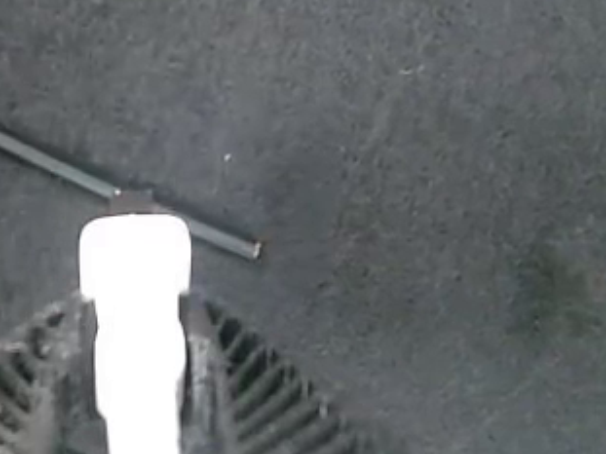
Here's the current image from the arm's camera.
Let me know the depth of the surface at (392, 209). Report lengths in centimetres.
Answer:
about 17.7 centimetres
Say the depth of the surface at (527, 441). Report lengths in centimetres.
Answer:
about 18.8 centimetres
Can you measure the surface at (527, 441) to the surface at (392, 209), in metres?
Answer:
about 0.056 metres
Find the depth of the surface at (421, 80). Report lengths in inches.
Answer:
about 6.9 inches
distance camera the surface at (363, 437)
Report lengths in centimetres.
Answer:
about 10.2 centimetres
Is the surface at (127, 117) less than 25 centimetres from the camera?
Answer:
yes
